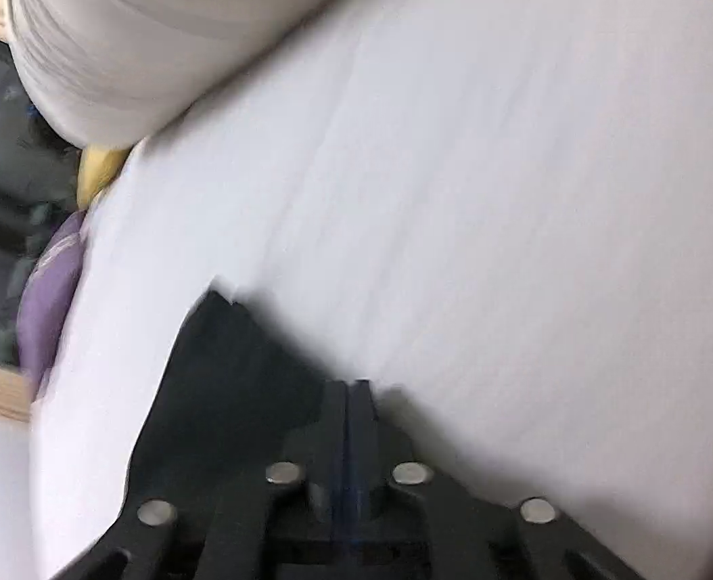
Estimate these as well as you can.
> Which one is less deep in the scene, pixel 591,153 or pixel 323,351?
pixel 591,153
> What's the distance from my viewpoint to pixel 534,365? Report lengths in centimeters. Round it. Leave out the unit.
9
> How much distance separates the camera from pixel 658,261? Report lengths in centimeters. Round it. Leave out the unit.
8
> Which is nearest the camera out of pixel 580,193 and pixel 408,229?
pixel 580,193
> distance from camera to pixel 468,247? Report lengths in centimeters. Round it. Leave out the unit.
11
